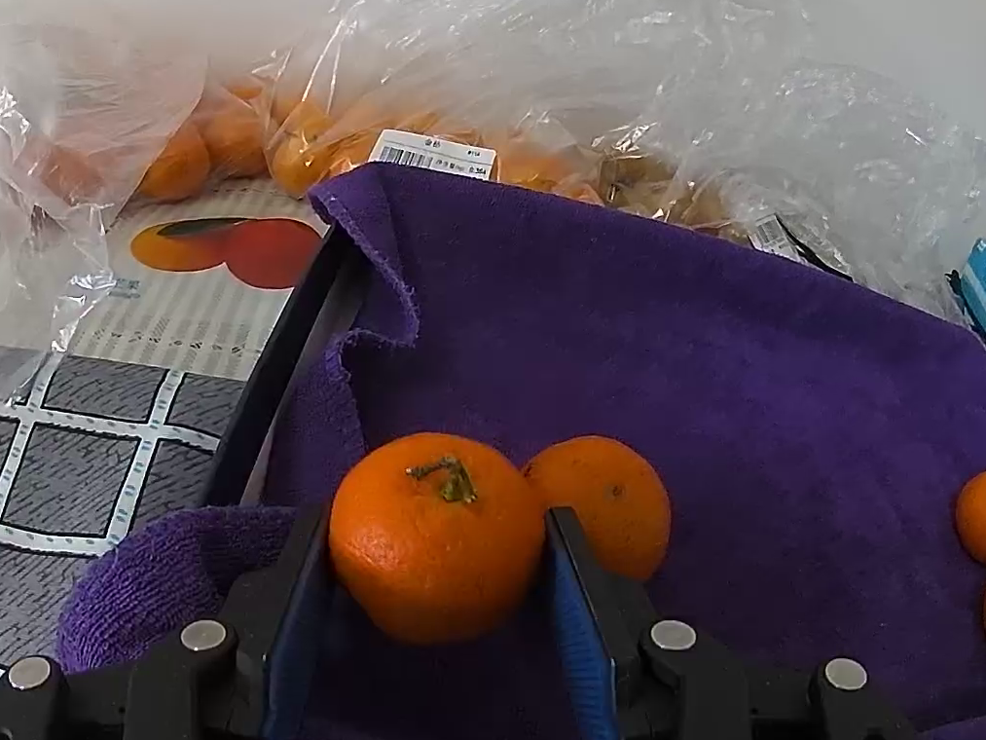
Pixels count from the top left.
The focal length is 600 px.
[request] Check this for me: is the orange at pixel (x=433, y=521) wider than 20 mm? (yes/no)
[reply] yes
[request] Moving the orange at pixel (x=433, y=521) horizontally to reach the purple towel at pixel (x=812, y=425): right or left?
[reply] right
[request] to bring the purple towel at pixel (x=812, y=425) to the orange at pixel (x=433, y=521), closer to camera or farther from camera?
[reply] closer
